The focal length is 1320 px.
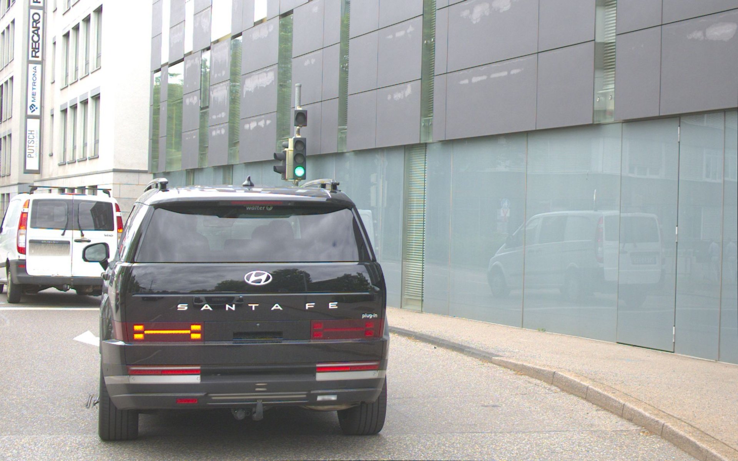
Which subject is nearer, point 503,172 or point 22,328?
point 22,328

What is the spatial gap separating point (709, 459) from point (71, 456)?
395 centimetres

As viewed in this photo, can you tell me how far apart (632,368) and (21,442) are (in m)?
6.77

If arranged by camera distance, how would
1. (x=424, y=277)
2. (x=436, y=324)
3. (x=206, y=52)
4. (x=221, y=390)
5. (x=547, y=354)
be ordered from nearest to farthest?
(x=221, y=390), (x=547, y=354), (x=436, y=324), (x=424, y=277), (x=206, y=52)

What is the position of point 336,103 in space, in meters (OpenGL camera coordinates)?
(-0.61, 2.43, -26.47)

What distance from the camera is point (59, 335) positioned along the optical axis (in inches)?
648

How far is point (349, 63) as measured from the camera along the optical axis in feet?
84.3

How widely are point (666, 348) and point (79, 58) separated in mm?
48576

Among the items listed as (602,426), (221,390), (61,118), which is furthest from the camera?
(61,118)

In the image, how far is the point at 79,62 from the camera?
58.0 meters

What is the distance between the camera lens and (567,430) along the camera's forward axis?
947cm

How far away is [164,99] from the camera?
1630 inches

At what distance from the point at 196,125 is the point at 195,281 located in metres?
30.0

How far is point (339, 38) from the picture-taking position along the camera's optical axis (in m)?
26.2

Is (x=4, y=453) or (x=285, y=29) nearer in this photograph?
(x=4, y=453)

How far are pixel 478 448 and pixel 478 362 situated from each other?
539cm

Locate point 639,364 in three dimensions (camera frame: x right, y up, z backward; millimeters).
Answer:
(2908, -1468, -14021)

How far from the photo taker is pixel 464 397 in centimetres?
1132

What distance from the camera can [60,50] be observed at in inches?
2527

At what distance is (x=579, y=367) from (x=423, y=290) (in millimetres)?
9669

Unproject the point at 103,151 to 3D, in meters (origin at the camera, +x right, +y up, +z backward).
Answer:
(-10.51, 2.96, -52.64)

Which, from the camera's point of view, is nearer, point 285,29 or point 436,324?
point 436,324

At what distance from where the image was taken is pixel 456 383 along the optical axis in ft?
40.0
